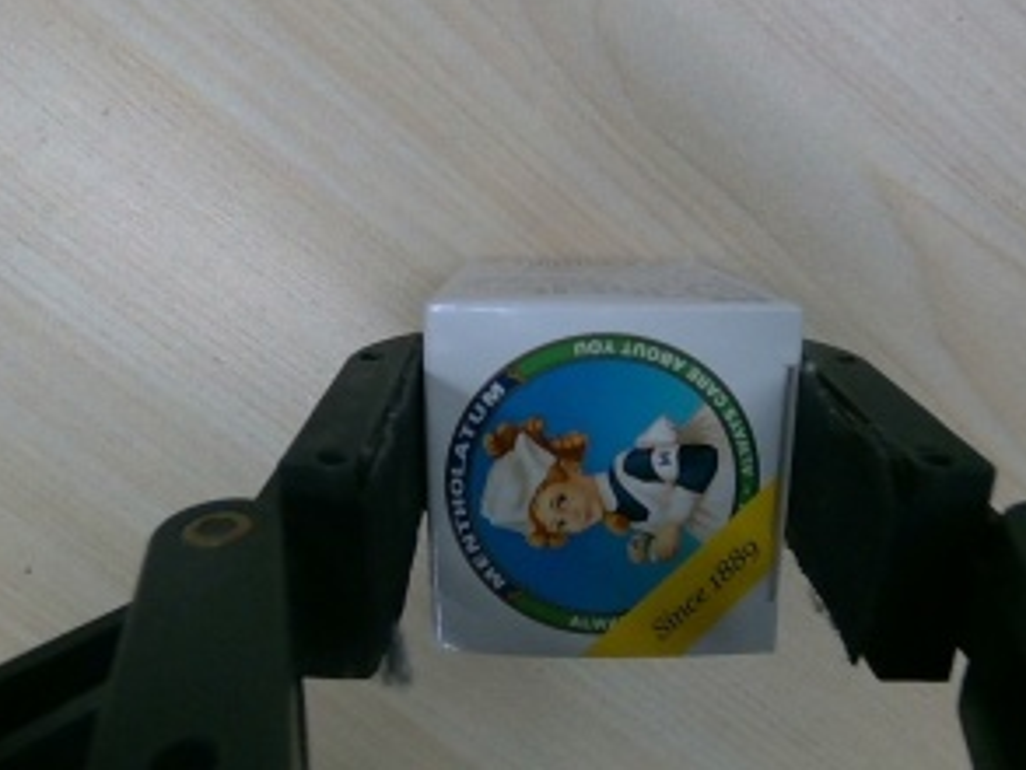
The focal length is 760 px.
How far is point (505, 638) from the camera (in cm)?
7.9
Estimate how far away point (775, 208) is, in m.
0.152
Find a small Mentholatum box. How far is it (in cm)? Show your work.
Position in the image: (614, 369)
Edge pixels: (428, 460), (786, 460)
Apparent size = 786 − 428 = 358 px
Actual size ≈ 3.6 cm
Depth = focal length × actual size ÷ apparent size = 760 × 3.6 ÷ 358 = 7.6 cm
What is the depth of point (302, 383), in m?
0.154
